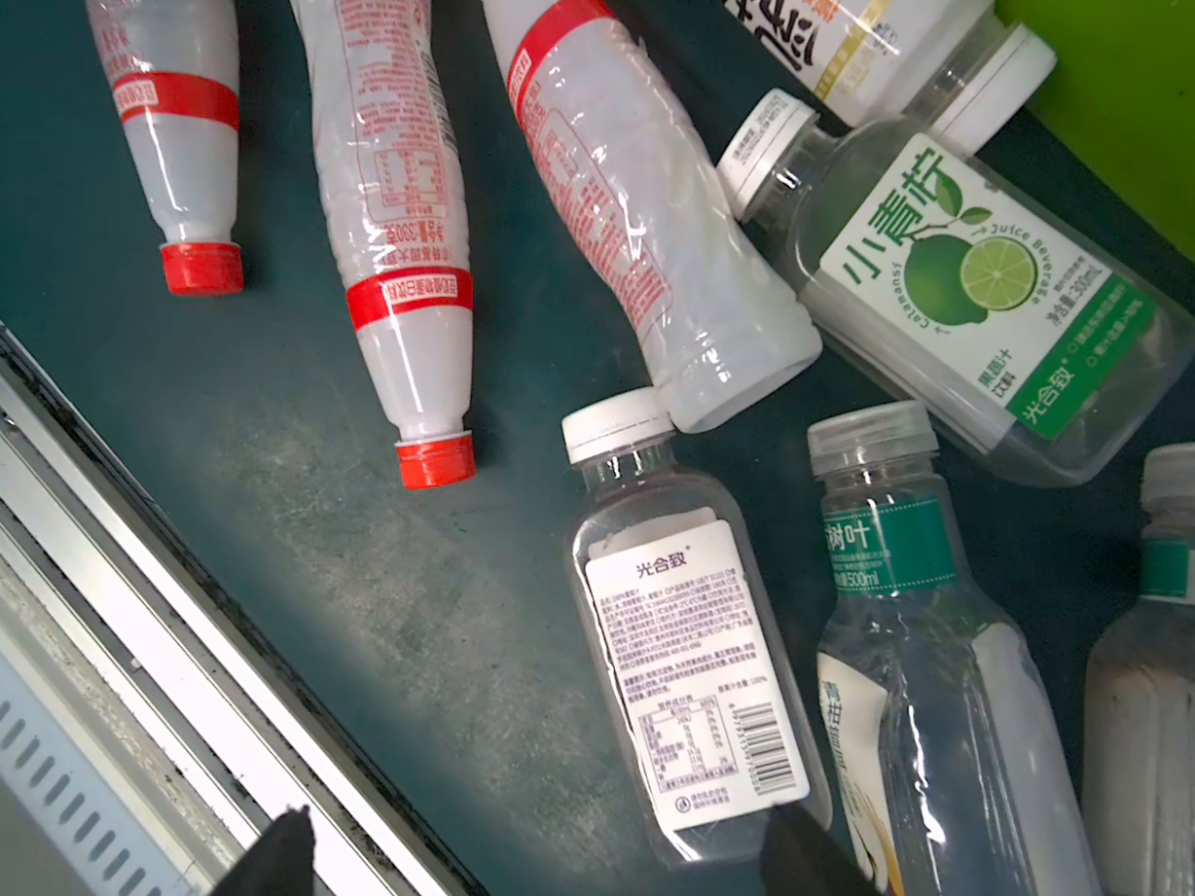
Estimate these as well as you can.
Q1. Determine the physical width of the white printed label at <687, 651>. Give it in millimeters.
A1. approx. 52 millimeters

